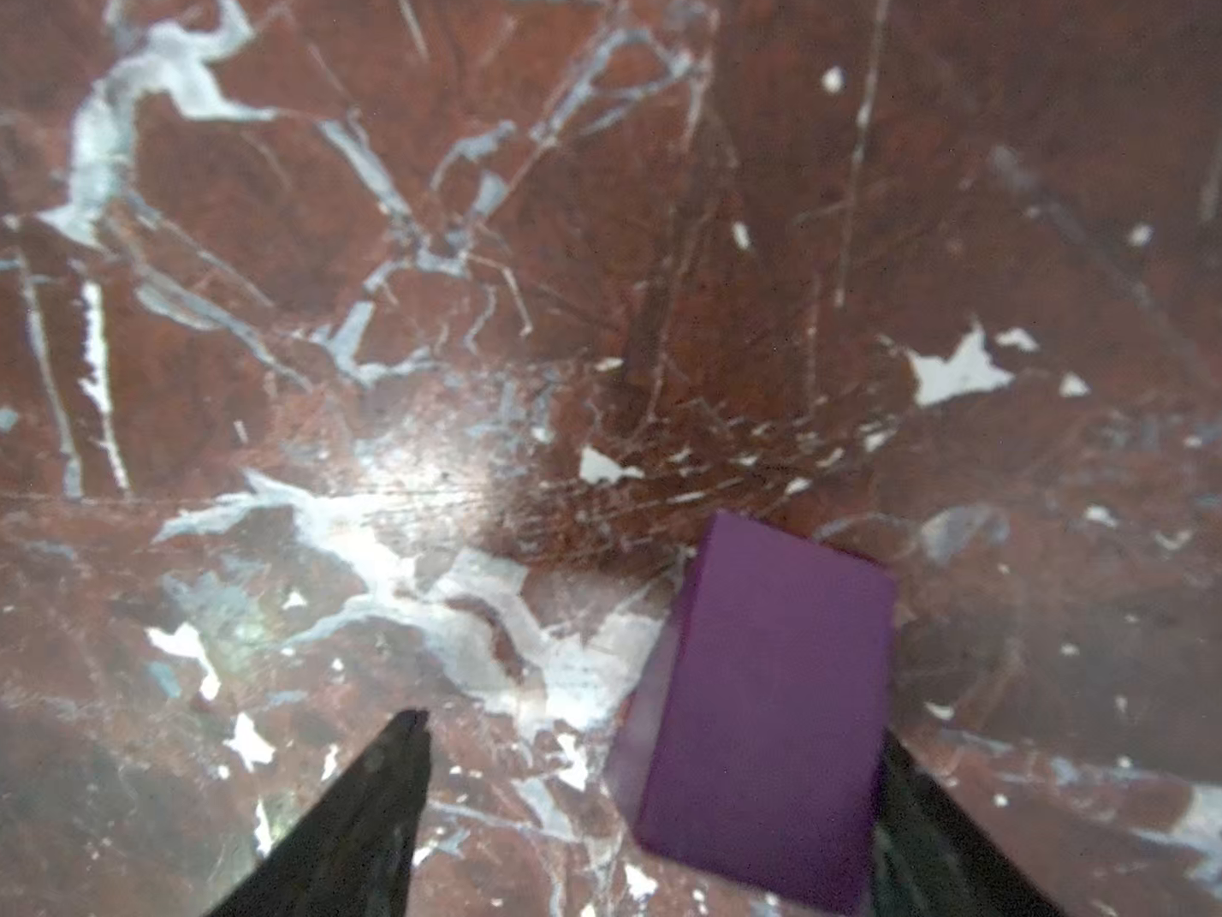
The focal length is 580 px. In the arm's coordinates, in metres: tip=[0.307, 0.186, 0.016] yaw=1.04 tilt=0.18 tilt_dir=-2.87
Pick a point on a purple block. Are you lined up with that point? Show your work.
Purple block: pixel (768, 708)
Where the gripper would land: (624, 700)
Offset right in the image ≈ 0.021 m
Offset up in the image ≈ 0.019 m
Image right, in the arm's axes = (cos(yaw), sin(yaw)) = (cos(1.04), sin(1.04)) = (0.506, 0.862)
Image up, in the arm's axes = (-sin(yaw), cos(yaw)) = (-0.862, 0.506)
Move = offset right × image right + offset up × image up = 0.021 × (0.506, 0.862) + 0.019 × (-0.862, 0.506) = (-0.006, 0.028) m
Goal = tip + move = (0.307, 0.186) + (-0.006, 0.028) = (0.301, 0.214) m
Distance to move = √((-0.006)² + 0.028²) = 0.029 m
Lined up (within 0.02 m)? 0.029 ≥ 0.02, so no
